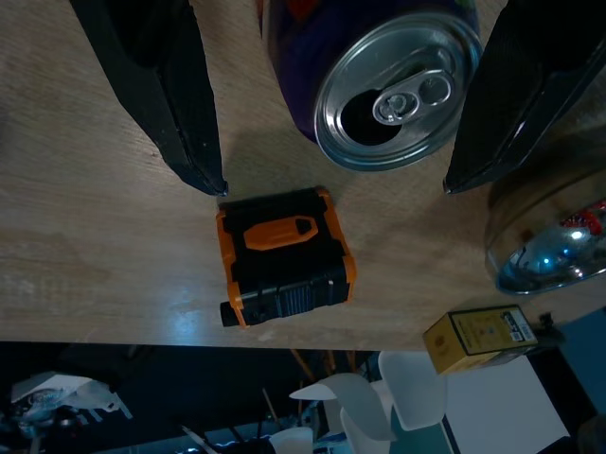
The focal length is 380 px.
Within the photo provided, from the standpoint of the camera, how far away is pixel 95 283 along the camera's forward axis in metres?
0.32

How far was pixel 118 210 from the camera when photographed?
26.0 centimetres

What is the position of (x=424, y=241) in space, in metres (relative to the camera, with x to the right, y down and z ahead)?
(0.124, 0.007, 0.381)

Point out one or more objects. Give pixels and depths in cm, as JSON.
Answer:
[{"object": "can", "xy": [383, 85], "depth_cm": 12.0}]

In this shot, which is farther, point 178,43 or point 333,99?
point 333,99

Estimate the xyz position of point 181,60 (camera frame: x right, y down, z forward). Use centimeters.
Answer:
(-2.3, -3.3, 7.0)

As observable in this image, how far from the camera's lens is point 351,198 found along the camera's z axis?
302mm

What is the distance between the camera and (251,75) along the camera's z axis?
20.0 cm

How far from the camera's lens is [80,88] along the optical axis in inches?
7.40

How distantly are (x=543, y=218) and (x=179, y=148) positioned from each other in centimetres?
27.7

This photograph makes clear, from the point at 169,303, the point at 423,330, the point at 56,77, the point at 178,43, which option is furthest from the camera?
the point at 423,330

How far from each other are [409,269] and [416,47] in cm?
33.7

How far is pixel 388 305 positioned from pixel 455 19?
421mm

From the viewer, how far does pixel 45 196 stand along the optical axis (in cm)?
23.7

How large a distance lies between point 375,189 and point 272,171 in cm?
8.8

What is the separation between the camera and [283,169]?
0.26 metres

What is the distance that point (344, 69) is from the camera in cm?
11.5
